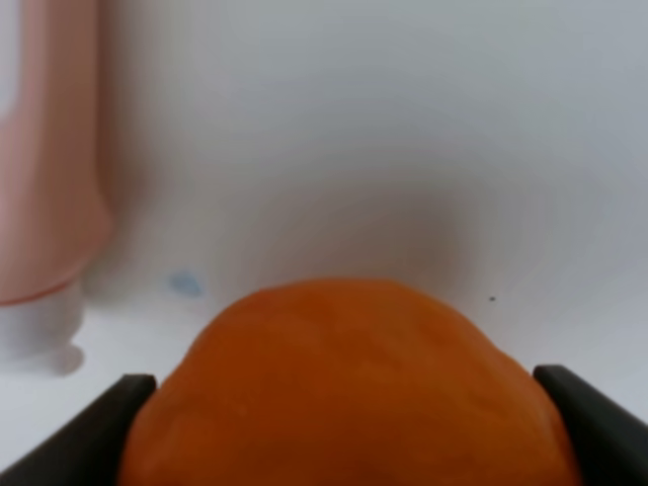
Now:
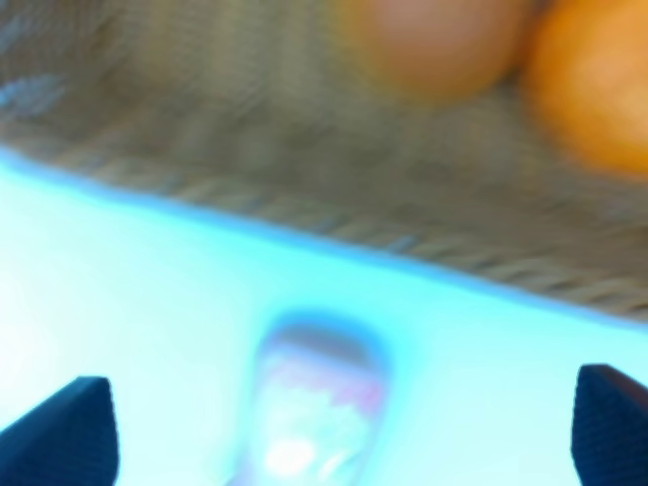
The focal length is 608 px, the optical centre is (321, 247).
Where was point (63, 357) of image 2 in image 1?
out of view
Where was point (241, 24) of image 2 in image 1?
out of view
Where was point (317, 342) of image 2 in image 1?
out of view
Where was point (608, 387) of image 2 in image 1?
on the gripper
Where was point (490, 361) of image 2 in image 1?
out of view
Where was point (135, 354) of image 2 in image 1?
out of view
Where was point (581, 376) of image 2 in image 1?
on the gripper
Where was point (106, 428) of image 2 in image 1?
on the gripper
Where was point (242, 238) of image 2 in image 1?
out of view
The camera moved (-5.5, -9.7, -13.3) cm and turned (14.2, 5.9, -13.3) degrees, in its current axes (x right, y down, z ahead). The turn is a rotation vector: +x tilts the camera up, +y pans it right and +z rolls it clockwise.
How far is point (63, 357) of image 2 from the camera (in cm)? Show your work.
Match in image 1: out of view, so can't triangulate
Depth: about 26.6 cm
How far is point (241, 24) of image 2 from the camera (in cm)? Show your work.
Match in image 1: out of view, so can't triangulate
Depth: about 24.5 cm
